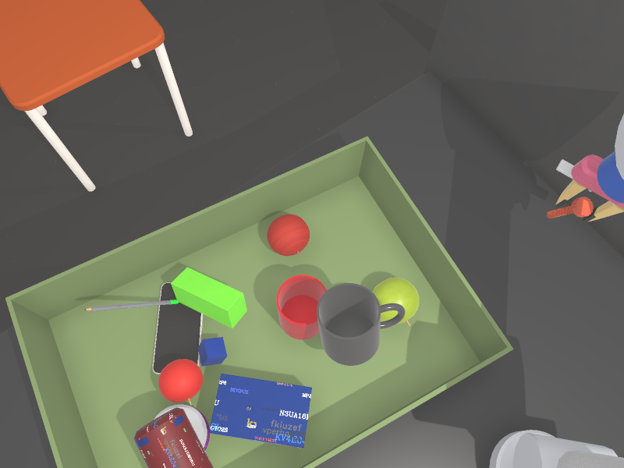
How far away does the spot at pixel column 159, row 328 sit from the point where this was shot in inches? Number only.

32.0

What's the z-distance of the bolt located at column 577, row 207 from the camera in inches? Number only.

28.3

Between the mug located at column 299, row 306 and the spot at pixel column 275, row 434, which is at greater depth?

mug located at column 299, row 306

